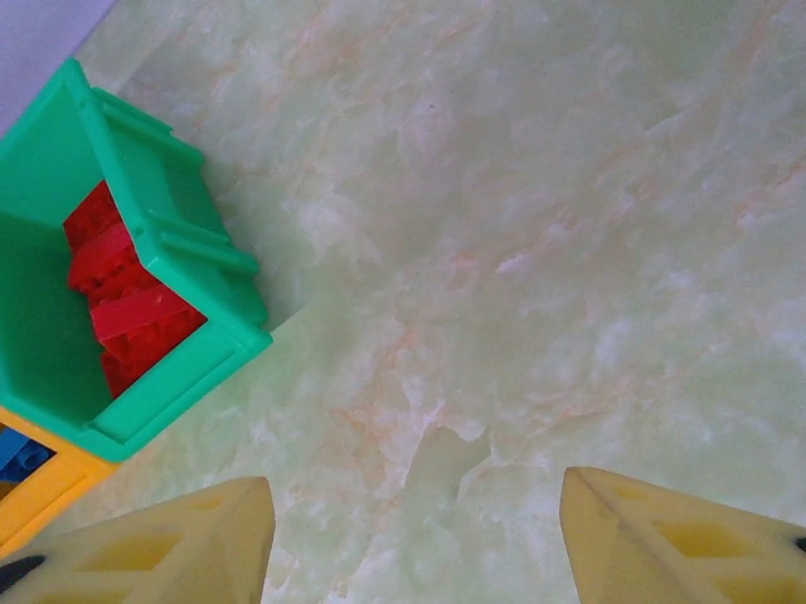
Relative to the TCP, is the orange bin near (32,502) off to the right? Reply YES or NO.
NO
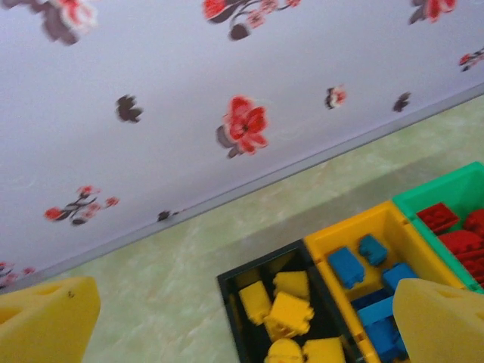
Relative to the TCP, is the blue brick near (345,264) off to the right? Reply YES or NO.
YES
